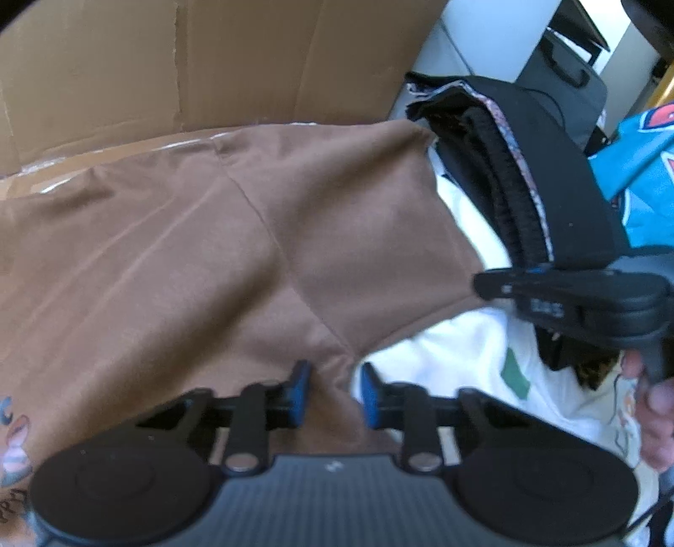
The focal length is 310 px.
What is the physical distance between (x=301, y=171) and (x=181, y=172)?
9.2 centimetres

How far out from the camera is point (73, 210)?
16.5cm

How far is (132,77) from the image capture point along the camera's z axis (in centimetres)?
20.4

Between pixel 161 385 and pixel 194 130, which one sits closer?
pixel 161 385

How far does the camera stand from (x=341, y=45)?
23.4 centimetres

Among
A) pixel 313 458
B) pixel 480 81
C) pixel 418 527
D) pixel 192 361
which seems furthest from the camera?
pixel 480 81

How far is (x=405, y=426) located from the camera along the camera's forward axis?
0.076m

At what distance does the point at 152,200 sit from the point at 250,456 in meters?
0.190

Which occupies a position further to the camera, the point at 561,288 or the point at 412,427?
the point at 561,288

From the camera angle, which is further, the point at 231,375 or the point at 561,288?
the point at 231,375

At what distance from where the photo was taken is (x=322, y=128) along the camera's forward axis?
229 mm

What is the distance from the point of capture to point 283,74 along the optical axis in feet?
0.824

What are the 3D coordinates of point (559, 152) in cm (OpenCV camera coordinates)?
(15.9, -9.7, 15.9)

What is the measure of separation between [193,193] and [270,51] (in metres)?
0.170

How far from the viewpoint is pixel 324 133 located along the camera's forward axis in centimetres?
22.7

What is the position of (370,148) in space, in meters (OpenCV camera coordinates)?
(0.028, -0.106, 0.212)

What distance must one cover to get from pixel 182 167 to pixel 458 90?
0.226m

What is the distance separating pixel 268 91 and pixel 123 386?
0.287 m

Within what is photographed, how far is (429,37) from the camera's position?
230mm

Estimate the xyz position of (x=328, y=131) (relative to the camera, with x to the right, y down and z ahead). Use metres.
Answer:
(-0.003, -0.129, 0.228)

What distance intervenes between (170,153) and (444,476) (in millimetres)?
259

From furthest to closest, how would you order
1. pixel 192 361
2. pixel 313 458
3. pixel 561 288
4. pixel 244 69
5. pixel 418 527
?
pixel 244 69, pixel 192 361, pixel 561 288, pixel 313 458, pixel 418 527

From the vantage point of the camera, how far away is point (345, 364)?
15.5 centimetres
